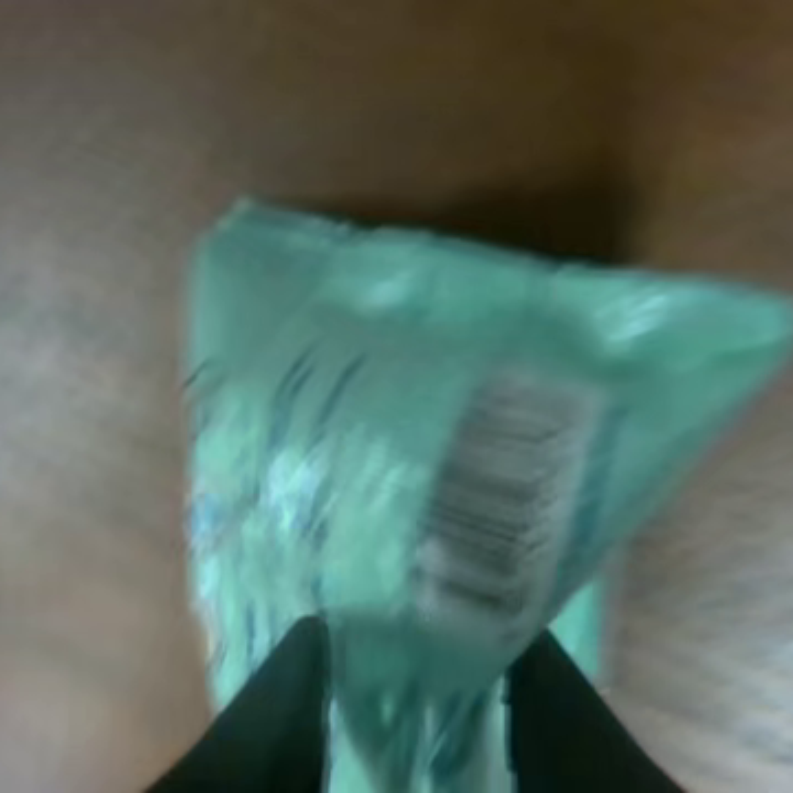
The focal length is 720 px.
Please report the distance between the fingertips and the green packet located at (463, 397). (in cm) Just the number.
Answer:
3.8
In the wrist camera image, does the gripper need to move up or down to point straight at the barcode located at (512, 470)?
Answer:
up
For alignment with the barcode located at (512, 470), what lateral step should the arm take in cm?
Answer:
1.1 to the right
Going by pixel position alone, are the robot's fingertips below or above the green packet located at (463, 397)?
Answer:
below
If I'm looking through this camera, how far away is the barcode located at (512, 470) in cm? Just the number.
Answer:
7.6
